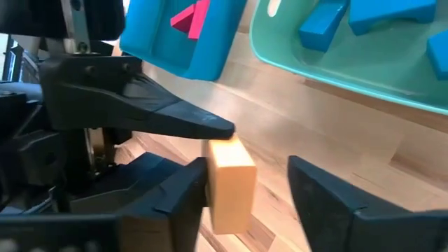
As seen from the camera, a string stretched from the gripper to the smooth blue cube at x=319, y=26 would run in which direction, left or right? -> right
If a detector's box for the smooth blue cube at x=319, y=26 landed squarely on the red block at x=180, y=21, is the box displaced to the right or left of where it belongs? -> left
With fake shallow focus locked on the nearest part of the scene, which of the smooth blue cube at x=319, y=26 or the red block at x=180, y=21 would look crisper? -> the smooth blue cube
